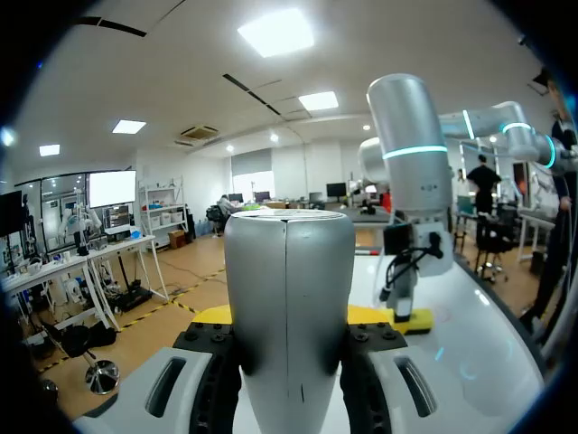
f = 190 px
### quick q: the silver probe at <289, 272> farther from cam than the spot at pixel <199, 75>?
no

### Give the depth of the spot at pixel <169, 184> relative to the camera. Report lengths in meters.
4.112

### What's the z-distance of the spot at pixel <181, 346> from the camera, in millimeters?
56

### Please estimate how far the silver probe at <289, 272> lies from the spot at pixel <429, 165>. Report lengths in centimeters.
21.6

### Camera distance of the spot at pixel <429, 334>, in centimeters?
23.1

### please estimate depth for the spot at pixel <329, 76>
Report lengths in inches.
79.7

